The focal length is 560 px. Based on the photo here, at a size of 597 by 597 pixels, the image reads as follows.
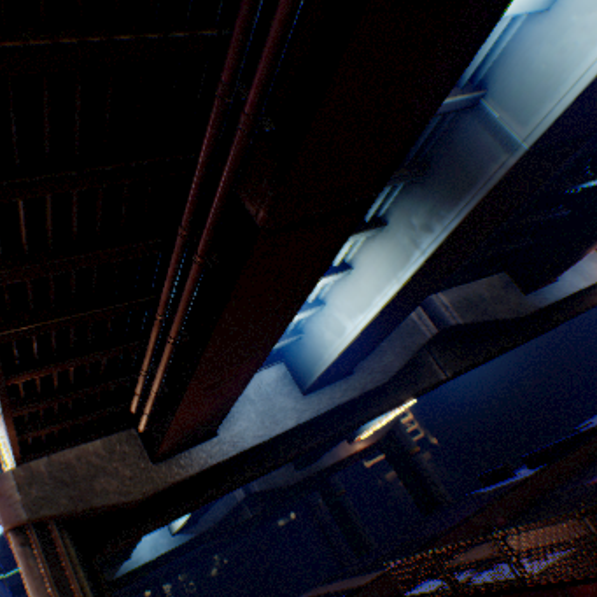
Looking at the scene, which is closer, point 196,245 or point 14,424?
point 196,245

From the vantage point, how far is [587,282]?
26.3 m

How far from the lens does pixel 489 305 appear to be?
23581 mm

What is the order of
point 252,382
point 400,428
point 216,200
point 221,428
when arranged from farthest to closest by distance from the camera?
1. point 400,428
2. point 252,382
3. point 221,428
4. point 216,200

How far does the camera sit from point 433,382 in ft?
73.5

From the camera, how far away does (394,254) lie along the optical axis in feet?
43.9

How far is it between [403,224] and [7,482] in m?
11.9

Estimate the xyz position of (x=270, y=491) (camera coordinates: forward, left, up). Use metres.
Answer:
(43.68, 2.40, -15.23)

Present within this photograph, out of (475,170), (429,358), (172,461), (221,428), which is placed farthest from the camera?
(429,358)

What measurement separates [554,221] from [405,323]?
6622mm

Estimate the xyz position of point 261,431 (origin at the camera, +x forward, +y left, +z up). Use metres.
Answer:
(17.17, 1.21, -4.14)

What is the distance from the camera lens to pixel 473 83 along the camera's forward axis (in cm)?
1068

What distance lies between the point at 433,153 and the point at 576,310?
18584 mm

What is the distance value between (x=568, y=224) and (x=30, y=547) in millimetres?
20825

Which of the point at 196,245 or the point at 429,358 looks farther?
the point at 429,358

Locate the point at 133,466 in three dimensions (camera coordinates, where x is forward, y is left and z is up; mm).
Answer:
(15132, 4691, -4794)

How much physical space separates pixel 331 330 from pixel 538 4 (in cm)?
905

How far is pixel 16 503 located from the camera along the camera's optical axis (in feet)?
44.2

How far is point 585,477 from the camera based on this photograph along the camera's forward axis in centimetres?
2789

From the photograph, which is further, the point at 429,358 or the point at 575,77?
the point at 429,358

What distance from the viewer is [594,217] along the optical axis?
21633 millimetres

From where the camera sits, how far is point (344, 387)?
19.1m

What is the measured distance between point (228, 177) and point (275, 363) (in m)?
12.2
